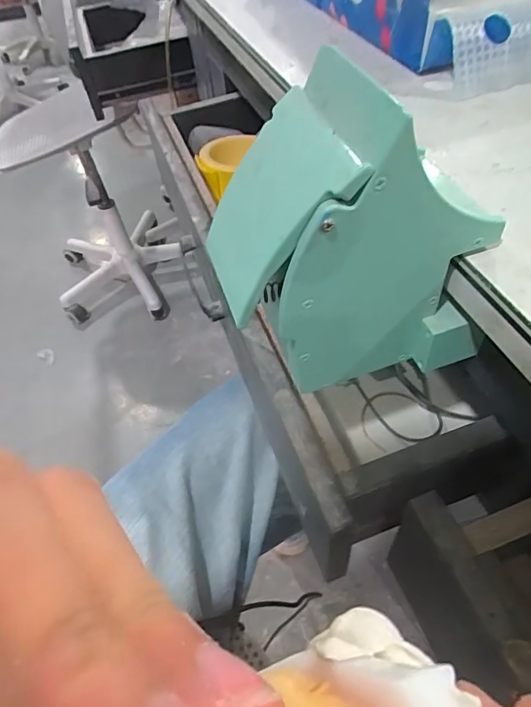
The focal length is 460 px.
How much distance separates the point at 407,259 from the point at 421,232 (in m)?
0.01

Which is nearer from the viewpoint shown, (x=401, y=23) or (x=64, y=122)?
(x=401, y=23)

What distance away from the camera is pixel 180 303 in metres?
1.45

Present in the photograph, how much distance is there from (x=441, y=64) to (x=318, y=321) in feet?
0.83

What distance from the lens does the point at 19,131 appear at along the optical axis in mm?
1120

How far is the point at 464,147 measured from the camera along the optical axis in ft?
0.94

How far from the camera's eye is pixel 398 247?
0.20m

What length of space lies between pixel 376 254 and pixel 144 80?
81.5cm

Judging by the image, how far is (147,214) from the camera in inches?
61.26

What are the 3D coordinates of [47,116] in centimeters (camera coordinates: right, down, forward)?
(-52.0, -56.5, 110.3)

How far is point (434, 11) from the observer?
0.32 m

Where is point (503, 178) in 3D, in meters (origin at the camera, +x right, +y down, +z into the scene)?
(0.138, -0.102, 0.268)

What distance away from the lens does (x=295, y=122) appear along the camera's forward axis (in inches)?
8.03

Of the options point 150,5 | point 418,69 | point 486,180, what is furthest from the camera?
point 150,5

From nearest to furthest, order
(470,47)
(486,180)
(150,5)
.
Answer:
(486,180) < (470,47) < (150,5)

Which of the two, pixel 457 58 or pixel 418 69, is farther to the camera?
pixel 418 69

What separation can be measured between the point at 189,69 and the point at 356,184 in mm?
794

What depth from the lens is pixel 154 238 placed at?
153.0 centimetres

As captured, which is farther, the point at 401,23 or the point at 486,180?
the point at 401,23

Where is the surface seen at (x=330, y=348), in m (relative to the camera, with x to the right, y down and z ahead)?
(0.034, -0.003, 0.240)

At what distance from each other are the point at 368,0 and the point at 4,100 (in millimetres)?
2557

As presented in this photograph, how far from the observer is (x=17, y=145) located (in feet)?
3.63

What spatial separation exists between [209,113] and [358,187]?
0.53 metres
